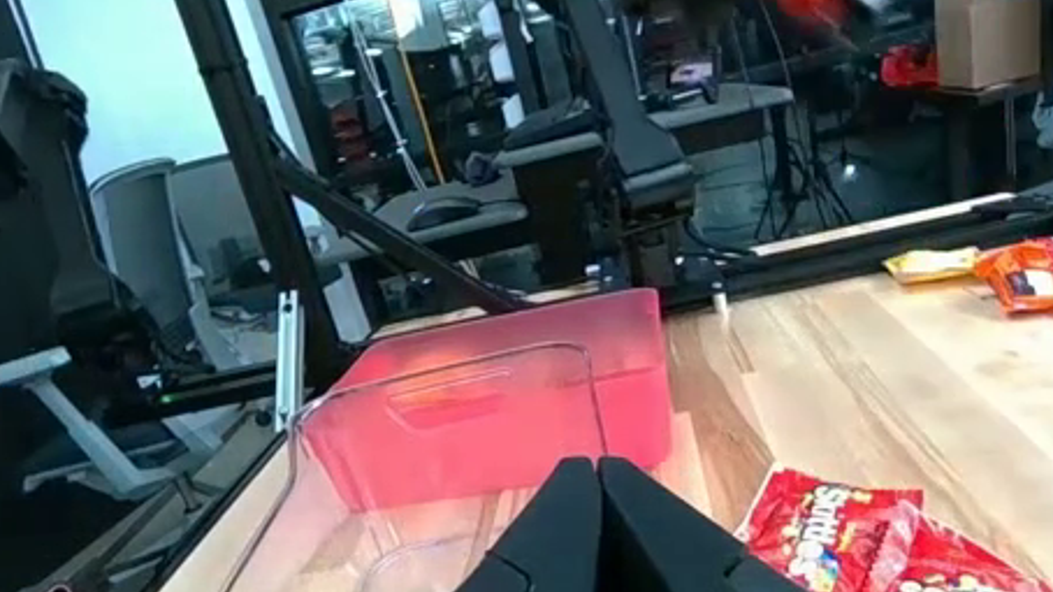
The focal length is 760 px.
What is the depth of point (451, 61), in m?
3.50
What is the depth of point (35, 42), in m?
2.31
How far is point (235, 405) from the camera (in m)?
0.84
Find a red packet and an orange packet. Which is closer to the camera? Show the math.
Red packet: pixel (819, 525), depth ≈ 33.6 cm
Orange packet: pixel (1019, 270), depth ≈ 57.5 cm
Depths: 33.6 < 57.5
Closer: red packet
